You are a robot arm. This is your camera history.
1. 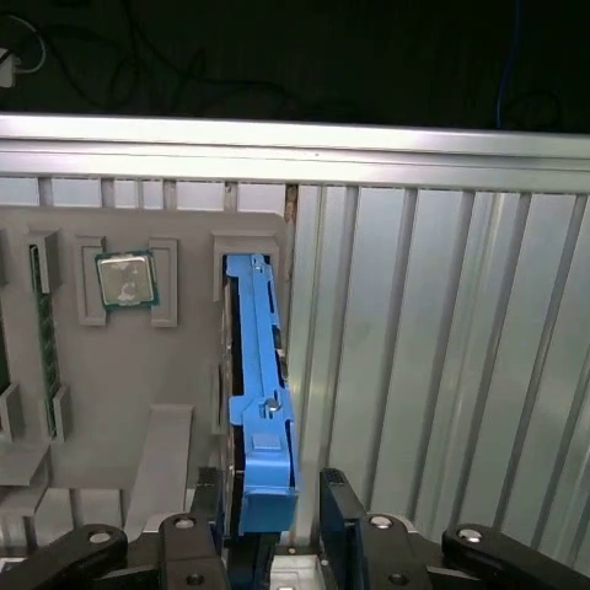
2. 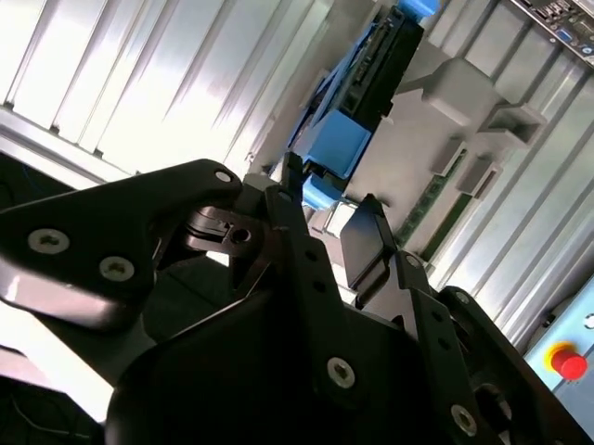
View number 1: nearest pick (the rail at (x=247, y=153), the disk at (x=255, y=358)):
the disk
